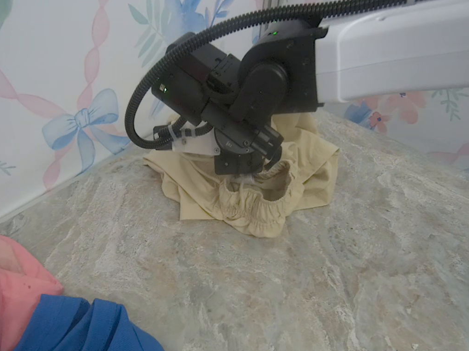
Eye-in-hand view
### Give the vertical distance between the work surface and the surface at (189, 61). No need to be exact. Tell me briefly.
Its height is 24 cm.

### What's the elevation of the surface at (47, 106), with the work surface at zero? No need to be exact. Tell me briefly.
Its height is 11 cm.

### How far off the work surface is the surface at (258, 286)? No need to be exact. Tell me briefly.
Its height is 0 cm.

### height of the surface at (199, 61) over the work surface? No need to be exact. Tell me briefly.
Its height is 24 cm.

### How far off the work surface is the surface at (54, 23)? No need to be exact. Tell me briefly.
It's 22 cm up.

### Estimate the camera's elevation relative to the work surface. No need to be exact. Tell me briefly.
It's 37 cm up.

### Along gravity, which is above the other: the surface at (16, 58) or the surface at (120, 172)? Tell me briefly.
The surface at (16, 58) is higher.

